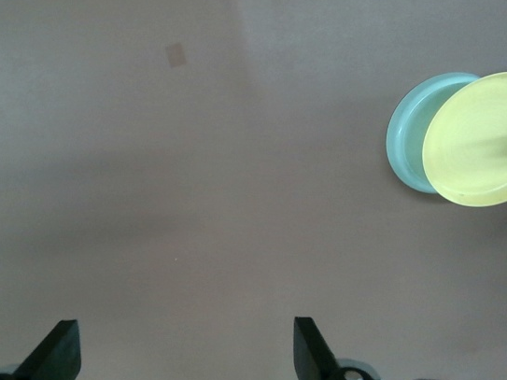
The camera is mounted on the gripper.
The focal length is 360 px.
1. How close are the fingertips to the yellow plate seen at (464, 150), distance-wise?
0.43 metres
